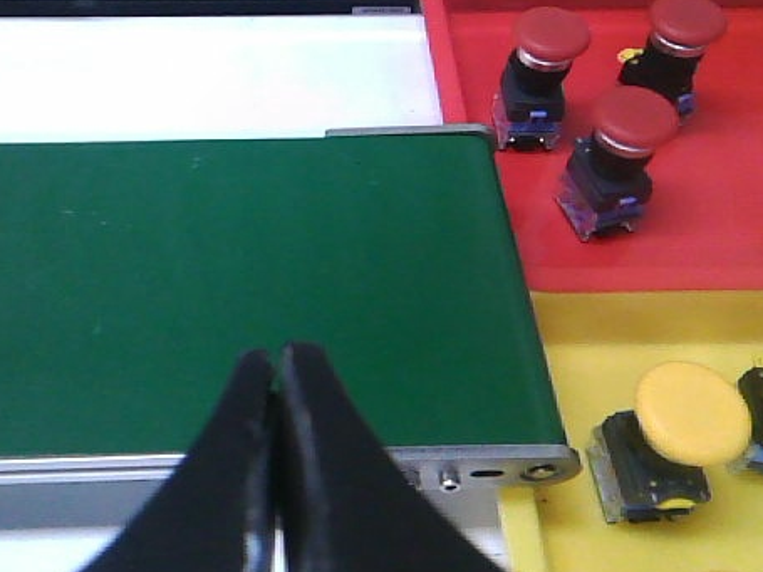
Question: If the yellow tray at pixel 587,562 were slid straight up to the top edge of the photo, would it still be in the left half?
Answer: no

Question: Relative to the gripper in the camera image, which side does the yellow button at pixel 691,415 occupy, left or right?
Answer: right

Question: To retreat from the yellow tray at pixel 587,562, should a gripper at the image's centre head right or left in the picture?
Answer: left

